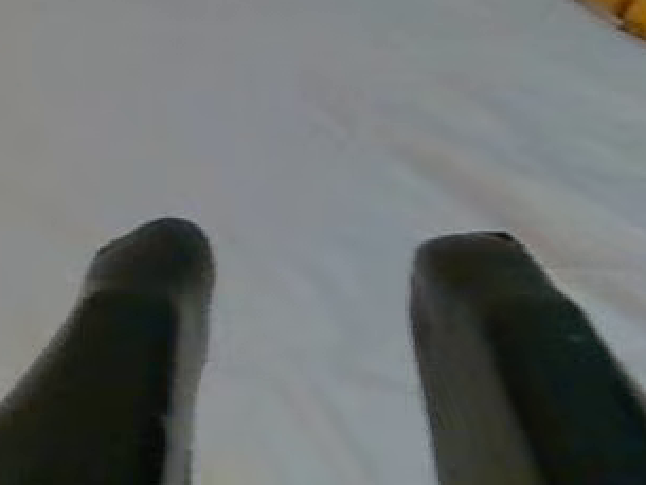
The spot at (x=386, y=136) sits 52.5 cm from the camera.
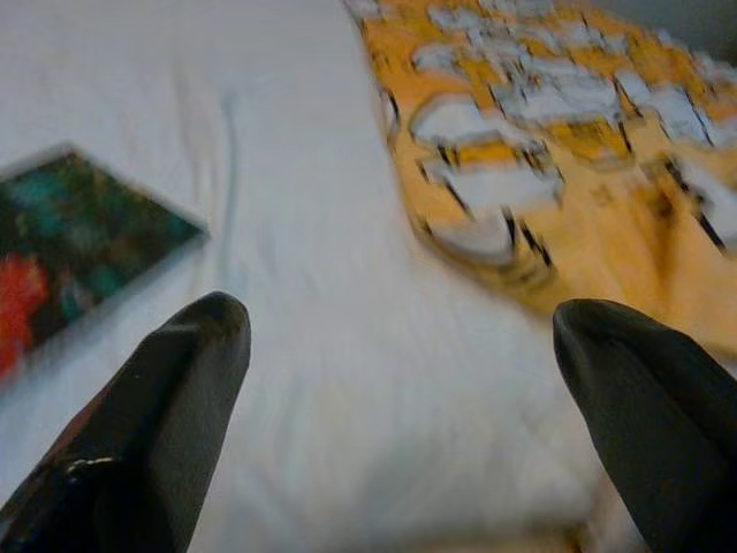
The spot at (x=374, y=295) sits 30.8 cm from the camera.
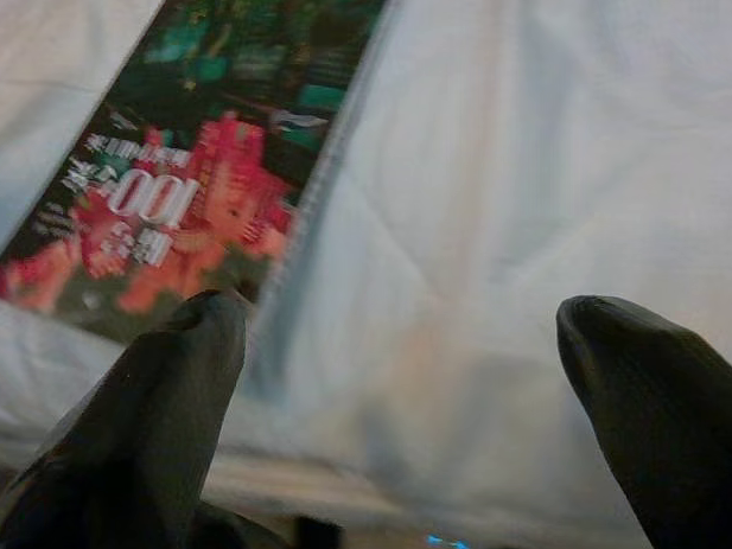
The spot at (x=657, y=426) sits 7.0 cm from the camera.
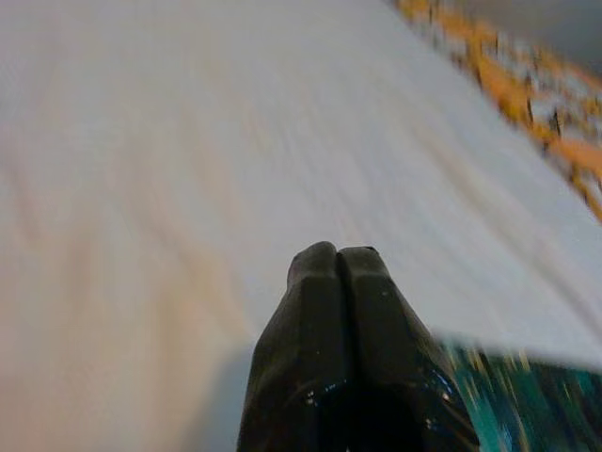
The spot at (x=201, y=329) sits 15.7 cm from the camera.
